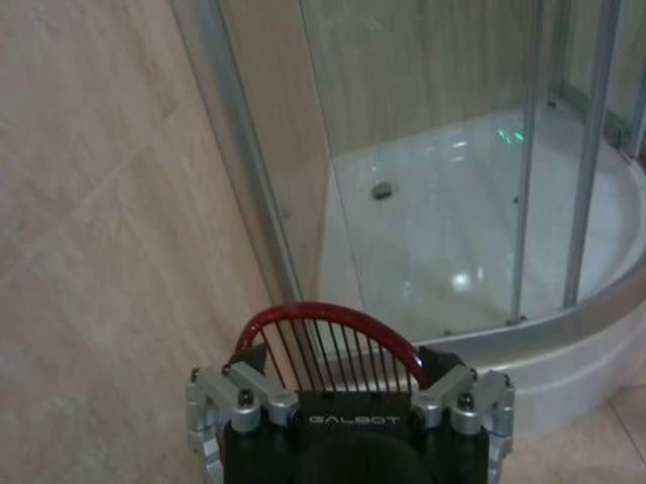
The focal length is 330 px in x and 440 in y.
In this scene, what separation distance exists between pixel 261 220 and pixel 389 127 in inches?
32.75

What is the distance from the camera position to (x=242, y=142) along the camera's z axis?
412mm

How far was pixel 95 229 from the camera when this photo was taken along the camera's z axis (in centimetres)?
23.0

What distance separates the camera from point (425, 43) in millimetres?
1030

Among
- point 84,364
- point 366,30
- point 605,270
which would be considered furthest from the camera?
point 366,30

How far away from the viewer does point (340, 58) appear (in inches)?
41.68

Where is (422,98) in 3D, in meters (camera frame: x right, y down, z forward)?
(0.322, -0.377, 1.119)

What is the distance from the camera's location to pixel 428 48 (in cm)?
104.4

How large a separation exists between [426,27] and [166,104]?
91.9cm

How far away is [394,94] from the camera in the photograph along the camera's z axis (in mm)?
1094

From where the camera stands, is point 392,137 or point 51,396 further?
point 392,137

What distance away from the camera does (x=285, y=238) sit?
1.619 feet

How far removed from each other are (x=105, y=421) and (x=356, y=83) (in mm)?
1027

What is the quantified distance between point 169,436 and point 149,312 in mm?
81

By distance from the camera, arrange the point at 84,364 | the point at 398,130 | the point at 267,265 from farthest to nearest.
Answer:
the point at 398,130 → the point at 267,265 → the point at 84,364

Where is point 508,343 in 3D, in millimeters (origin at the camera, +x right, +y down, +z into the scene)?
(311, 126, 567)

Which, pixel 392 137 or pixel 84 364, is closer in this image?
pixel 84 364

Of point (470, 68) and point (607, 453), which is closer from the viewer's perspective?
point (607, 453)

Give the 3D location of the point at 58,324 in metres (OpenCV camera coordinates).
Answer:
(-0.162, 0.035, 0.198)

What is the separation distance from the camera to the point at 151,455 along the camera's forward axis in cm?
25.7

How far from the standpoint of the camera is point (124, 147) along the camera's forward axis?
0.26 meters

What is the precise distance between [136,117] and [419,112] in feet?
3.36

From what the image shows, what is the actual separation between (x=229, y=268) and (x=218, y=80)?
16.8 cm
